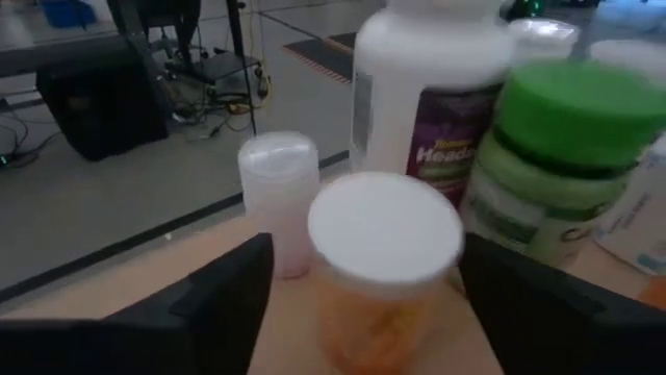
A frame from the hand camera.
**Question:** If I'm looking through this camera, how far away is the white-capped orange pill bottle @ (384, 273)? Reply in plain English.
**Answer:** That's 0.086 m.

